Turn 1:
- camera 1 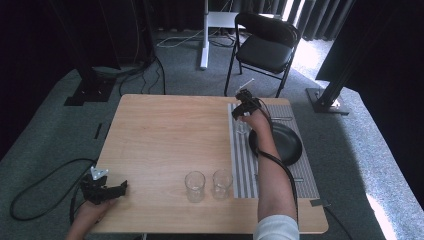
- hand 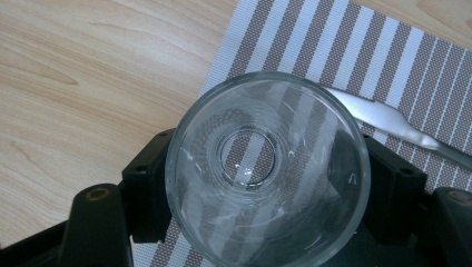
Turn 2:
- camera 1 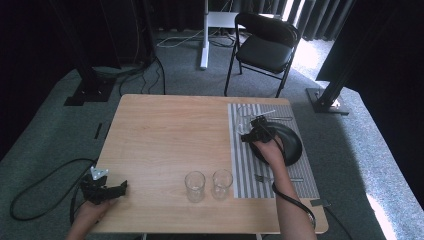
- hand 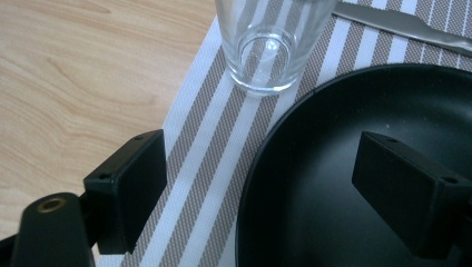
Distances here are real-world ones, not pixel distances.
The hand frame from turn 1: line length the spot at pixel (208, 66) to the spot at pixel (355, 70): 12 cm
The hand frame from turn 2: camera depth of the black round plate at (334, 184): 15 cm
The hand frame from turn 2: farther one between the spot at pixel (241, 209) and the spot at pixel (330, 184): the spot at pixel (330, 184)
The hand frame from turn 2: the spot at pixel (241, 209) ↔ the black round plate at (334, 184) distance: 6 cm
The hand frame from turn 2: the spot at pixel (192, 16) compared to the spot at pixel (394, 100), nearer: the spot at pixel (394, 100)
